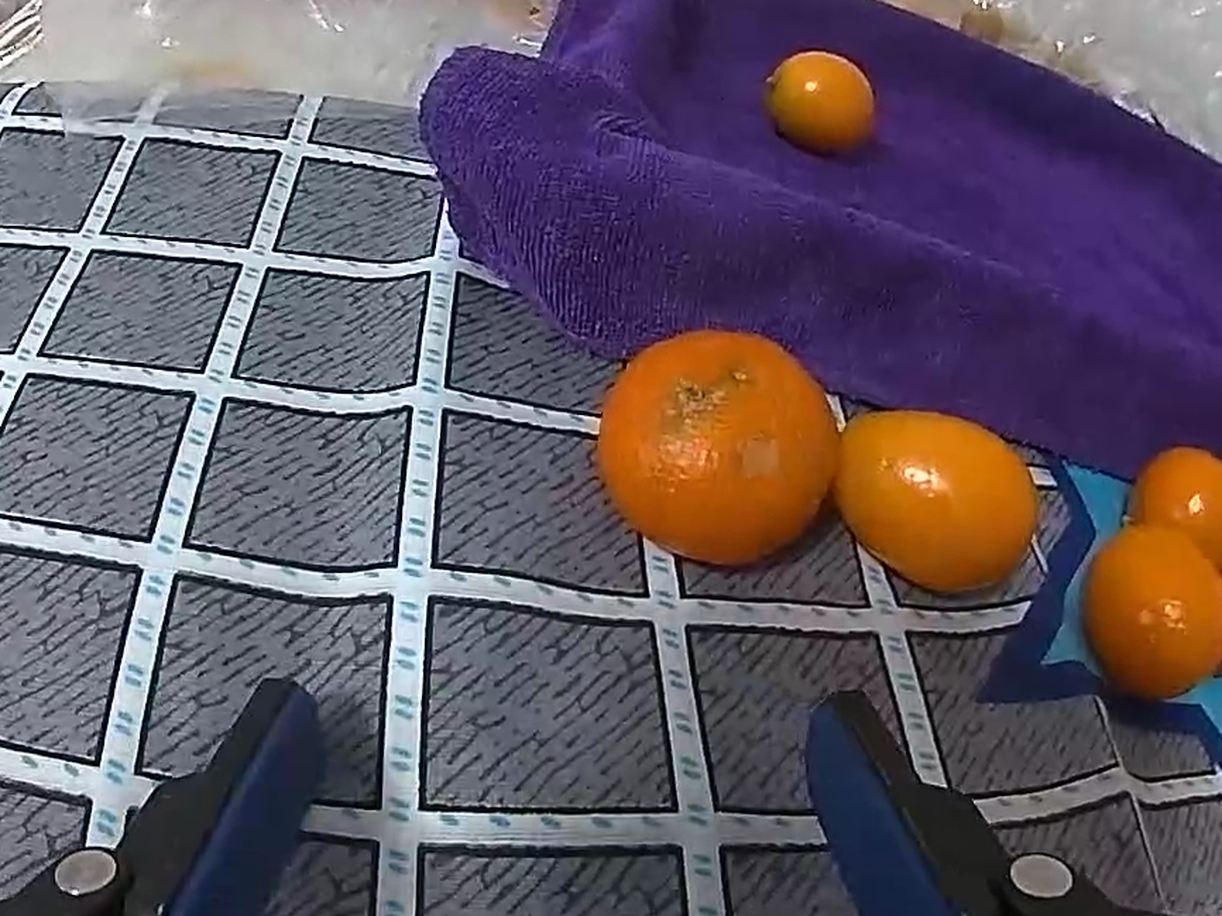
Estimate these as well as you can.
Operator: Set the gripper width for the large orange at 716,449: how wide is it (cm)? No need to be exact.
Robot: 4cm
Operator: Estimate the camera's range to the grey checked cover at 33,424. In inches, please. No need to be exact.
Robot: 6in
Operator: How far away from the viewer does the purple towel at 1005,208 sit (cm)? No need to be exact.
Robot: 26cm
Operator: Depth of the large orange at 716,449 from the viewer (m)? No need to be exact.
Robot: 0.13m
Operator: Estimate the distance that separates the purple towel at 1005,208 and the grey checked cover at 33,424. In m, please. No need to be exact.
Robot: 0.29m
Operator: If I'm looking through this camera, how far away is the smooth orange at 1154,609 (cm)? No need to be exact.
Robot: 14cm
